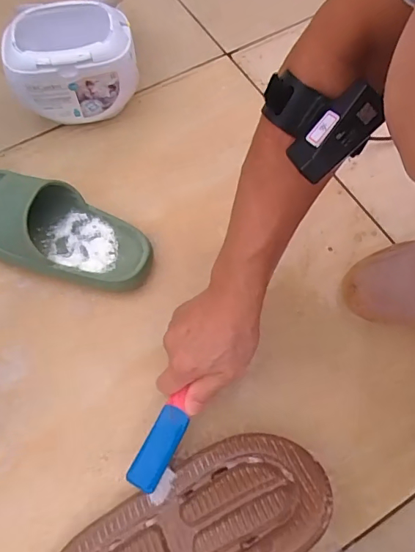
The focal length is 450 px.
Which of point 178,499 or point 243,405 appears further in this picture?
point 243,405

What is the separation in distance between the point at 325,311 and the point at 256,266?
0.555 feet

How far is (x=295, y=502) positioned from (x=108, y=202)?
389mm

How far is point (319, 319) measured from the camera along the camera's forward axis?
0.510m

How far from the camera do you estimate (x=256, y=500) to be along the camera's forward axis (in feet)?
1.295

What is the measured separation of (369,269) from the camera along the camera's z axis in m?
0.497

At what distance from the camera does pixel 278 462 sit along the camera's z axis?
0.408 meters

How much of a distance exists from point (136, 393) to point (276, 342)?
0.527 feet

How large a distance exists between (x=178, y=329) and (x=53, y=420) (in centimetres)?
17.2

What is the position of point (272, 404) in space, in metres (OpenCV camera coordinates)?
(0.067, 0.133, 0.477)

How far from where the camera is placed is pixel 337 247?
0.545 m

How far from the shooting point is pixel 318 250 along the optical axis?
541 millimetres

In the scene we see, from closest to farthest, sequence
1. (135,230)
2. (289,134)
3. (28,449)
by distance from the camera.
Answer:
(289,134) < (28,449) < (135,230)

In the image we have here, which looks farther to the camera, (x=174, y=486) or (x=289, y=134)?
(x=174, y=486)

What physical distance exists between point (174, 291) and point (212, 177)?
16.8cm

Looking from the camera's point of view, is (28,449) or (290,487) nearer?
(290,487)

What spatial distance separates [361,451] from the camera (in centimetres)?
46.0

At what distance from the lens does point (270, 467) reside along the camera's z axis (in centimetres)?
40.9

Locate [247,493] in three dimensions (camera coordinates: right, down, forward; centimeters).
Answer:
(3.4, 18.7, 40.0)

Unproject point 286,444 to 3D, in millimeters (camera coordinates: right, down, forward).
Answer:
(70, 149, 412)

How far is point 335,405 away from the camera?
0.479 metres

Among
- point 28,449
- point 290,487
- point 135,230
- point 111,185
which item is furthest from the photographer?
point 111,185

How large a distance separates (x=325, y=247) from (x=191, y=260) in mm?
163
